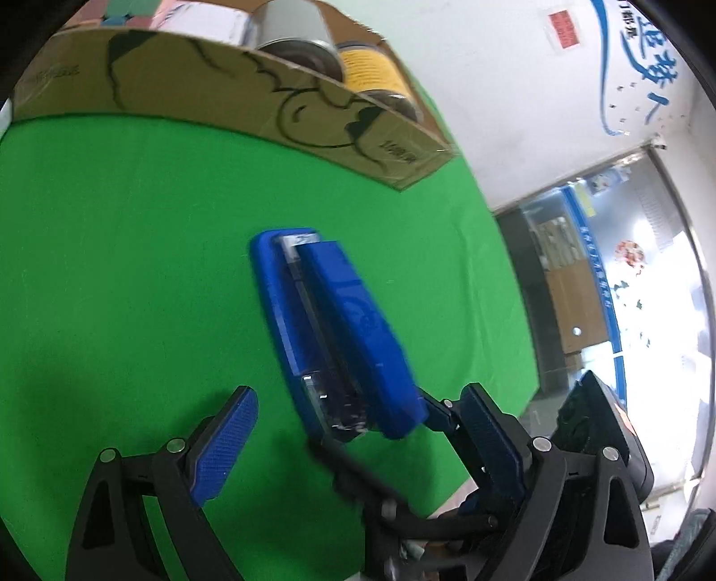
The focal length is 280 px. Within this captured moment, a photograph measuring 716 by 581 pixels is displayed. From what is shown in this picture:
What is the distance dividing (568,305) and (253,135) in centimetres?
260.1

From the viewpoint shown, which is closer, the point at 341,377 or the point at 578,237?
the point at 341,377

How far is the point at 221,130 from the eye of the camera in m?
0.156

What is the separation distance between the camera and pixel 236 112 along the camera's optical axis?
0.484ft

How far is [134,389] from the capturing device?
0.093 metres

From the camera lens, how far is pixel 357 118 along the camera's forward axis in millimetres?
181

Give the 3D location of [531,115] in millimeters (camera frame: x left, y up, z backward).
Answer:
(-1040, 1153, -1088)

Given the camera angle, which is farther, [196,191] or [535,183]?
[535,183]

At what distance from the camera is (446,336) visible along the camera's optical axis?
0.914ft

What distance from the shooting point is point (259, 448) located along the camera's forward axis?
12.7 centimetres

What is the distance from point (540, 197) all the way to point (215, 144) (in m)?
2.760

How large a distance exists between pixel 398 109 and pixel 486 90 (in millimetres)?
1340

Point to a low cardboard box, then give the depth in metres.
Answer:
(224, 103), 0.135 metres

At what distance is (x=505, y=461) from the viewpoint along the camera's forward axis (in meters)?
0.069

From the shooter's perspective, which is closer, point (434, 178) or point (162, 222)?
point (162, 222)

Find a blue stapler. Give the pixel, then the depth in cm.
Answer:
(331,322), 14.7 cm

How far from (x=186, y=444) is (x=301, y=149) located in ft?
0.749

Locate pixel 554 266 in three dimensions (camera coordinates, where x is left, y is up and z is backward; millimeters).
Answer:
(-1779, 383, -2003)

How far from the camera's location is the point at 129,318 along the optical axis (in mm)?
99
